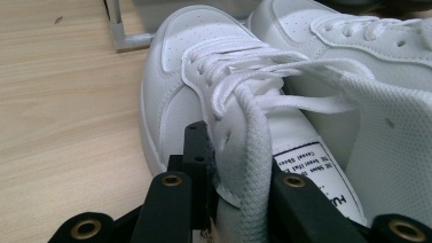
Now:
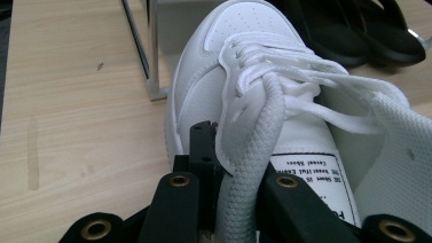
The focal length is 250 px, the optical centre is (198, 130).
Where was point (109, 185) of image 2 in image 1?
[52, 144]
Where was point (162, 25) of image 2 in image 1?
out of view
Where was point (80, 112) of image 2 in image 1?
[26, 66]
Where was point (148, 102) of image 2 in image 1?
[113, 54]
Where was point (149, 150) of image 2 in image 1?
[110, 104]
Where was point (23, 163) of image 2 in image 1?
out of view
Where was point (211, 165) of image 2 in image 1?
on the gripper
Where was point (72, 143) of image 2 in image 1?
[10, 99]
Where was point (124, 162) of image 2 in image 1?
[75, 118]
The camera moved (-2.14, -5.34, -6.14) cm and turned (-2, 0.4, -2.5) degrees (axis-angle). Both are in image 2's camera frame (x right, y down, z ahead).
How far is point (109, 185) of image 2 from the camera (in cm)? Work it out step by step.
In image 1: (52, 144)
Lens distortion: small
Corrected for the turn = (52, 144) rotated by (2, -0.4, 2.5) degrees = (49, 129)
Disparity in x = 49 - 109 = -60 px
Pixels from centre = 49 - 198 = -149 px
Depth = (focal length * move right - pixels from centre * move ahead) / disparity = (250 * (-2.14) - (-149) * (-6.14)) / (-60) = (-535 - 914.86) / (-60) = -1449.86 / (-60) = 24.2 cm
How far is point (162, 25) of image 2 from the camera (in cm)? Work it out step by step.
In image 1: out of view, so can't triangulate
Estimated depth ~ 38.5 cm
